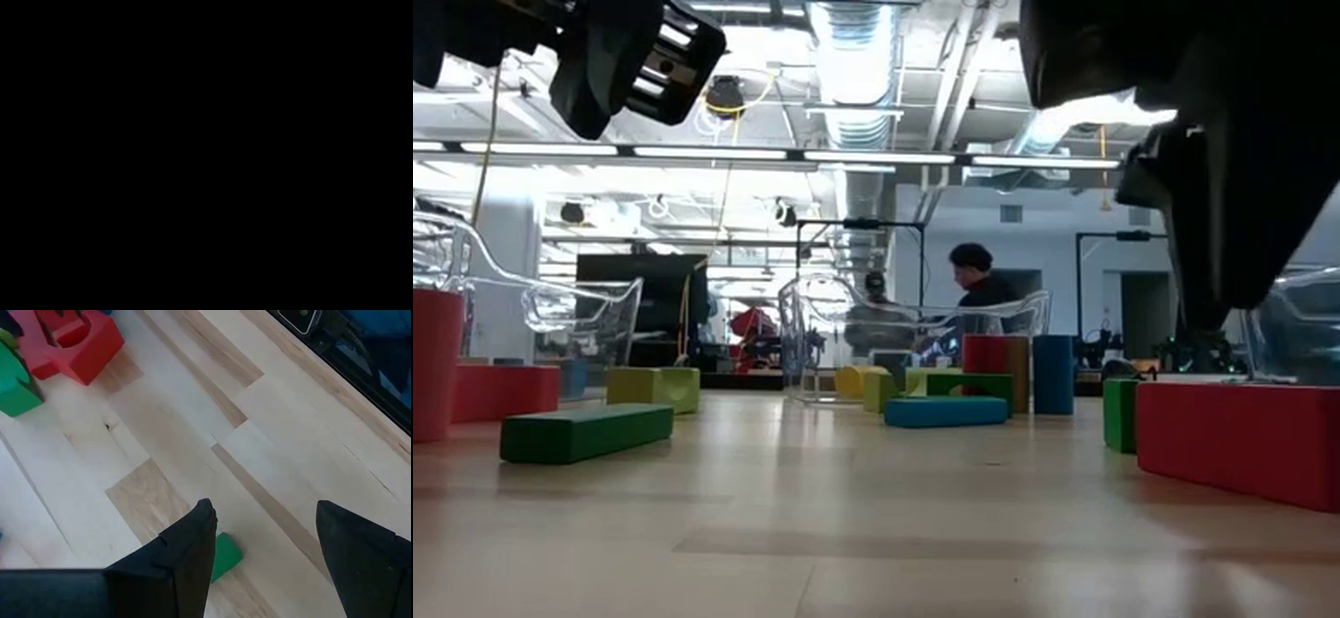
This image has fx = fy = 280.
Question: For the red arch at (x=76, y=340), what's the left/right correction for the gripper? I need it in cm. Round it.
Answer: left by 17

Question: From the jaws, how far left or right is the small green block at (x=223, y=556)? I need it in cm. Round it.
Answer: left by 2

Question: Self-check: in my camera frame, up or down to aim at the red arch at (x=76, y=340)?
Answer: up

